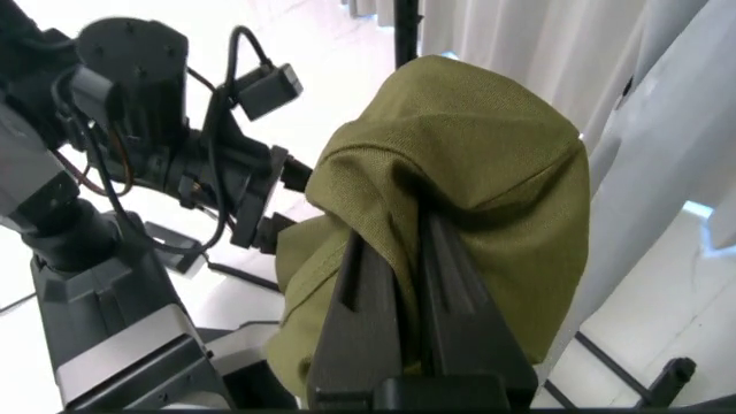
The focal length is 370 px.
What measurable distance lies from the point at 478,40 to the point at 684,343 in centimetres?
112.6

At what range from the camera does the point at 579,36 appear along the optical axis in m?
1.059

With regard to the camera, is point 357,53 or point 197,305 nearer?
point 197,305

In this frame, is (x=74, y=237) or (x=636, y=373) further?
(x=636, y=373)

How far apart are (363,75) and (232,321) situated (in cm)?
111.8

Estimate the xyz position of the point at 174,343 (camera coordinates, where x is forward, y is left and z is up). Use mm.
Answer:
(425, 220, -162)

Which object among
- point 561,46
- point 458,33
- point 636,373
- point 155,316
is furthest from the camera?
point 458,33

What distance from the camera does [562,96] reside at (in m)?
1.202

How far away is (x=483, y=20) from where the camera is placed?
1.315 m

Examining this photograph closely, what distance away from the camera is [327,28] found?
1.861 m

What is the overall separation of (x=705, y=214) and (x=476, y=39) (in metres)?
0.920

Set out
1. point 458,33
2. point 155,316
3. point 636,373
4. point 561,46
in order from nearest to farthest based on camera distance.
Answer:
point 155,316 < point 636,373 < point 561,46 < point 458,33

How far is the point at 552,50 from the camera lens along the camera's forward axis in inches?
45.46

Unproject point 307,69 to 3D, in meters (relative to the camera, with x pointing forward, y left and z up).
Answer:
(1.651, 0.252, 0.599)

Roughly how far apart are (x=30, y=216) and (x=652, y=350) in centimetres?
116.0

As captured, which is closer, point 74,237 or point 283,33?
point 74,237

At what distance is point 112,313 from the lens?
17.84 inches

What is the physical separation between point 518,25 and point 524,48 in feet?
0.274

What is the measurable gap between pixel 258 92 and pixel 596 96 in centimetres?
113.3

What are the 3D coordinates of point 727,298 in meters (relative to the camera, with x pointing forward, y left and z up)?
(0.884, -0.884, -0.231)

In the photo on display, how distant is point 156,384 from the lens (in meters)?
0.415

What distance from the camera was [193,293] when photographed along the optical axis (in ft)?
3.247

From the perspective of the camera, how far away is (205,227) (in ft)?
3.642
